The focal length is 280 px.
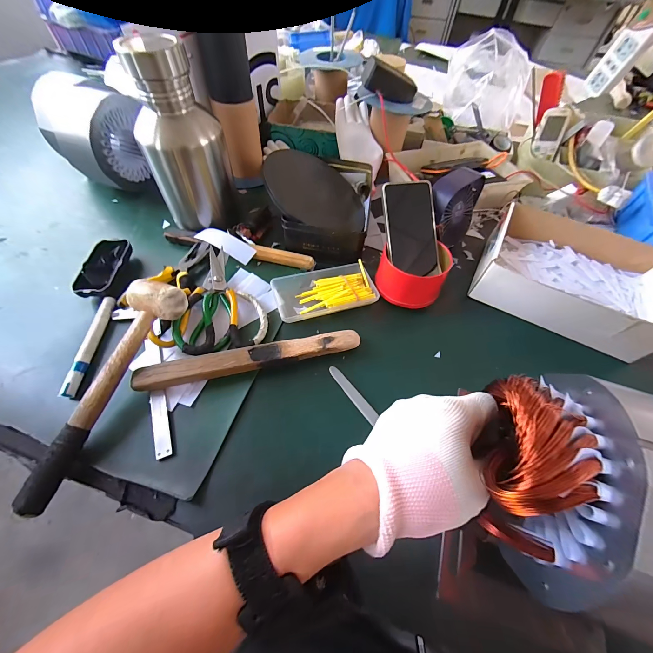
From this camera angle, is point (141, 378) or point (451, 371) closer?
point (141, 378)

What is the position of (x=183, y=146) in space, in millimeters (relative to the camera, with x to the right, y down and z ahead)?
(-210, -264, 412)

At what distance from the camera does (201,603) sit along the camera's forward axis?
145 mm

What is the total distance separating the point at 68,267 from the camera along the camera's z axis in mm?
456

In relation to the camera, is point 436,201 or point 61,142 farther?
point 61,142

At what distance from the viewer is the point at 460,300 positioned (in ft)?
1.492

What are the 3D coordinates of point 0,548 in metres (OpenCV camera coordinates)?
(-0.911, 0.619, 0.788)

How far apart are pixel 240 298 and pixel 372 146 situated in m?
0.440

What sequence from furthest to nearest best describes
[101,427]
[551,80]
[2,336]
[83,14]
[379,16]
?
[379,16] → [83,14] → [551,80] → [2,336] → [101,427]

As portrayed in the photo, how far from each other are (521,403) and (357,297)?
268 mm

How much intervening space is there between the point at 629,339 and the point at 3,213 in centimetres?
103.0

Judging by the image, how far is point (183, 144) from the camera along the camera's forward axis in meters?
0.412

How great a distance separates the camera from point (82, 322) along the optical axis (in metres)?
0.407

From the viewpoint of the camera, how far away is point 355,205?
1.775ft

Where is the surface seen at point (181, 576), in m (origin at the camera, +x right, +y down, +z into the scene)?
(-0.080, 0.137, 0.155)

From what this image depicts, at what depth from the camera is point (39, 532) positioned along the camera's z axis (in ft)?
2.764

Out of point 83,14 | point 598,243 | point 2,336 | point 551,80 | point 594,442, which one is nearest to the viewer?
point 594,442

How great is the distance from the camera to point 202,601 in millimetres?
145

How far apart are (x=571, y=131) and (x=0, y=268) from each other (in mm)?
1056

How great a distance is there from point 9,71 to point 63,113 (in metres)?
0.864

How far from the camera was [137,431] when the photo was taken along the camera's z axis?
12.33 inches

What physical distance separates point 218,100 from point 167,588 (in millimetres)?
664
